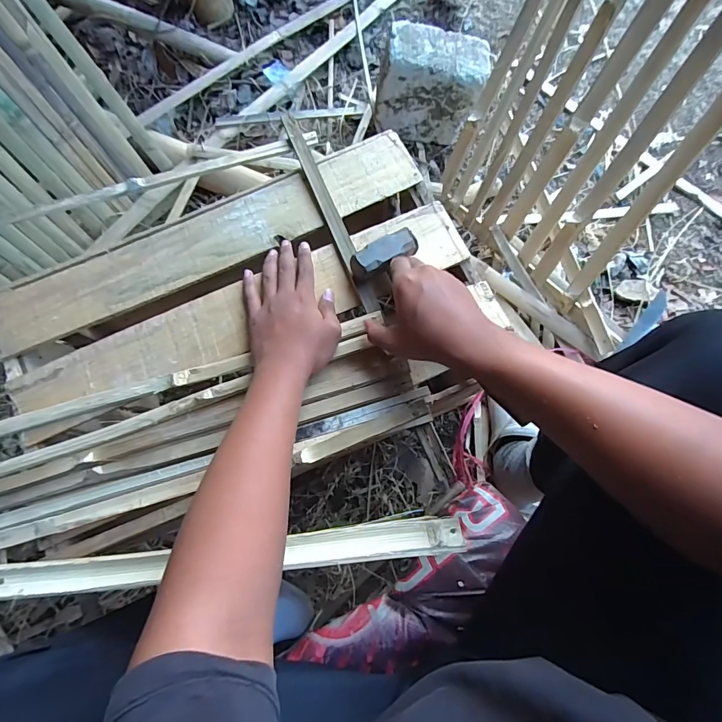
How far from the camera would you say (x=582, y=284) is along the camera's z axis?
2.407ft

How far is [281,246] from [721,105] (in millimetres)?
572

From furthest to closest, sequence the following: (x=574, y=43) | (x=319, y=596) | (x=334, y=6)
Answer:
1. (x=334, y=6)
2. (x=319, y=596)
3. (x=574, y=43)

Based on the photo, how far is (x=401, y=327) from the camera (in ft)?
1.333

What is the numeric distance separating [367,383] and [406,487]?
0.389 meters

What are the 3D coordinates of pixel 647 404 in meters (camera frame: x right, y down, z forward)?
(0.206, 0.032, 0.292)

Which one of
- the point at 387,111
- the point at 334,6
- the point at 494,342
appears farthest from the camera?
the point at 334,6

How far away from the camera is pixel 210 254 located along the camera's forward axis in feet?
1.751

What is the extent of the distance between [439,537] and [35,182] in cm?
91.3

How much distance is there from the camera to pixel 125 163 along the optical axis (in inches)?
31.65

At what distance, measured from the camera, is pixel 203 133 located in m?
0.944

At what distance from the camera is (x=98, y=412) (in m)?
0.493

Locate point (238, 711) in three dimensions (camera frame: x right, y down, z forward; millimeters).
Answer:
(-64, 184, 213)

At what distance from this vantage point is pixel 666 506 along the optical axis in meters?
0.273

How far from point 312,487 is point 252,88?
0.915 m

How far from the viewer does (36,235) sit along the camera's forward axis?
0.777 m

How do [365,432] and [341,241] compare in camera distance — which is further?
[341,241]

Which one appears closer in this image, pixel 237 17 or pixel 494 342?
pixel 494 342

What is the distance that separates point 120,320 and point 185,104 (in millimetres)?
574

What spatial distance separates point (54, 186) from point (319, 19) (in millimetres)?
707

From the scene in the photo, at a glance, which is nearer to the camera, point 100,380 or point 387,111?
point 100,380

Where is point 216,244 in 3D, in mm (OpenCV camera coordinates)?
(-192, -154, 538)

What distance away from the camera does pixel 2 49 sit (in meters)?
0.638
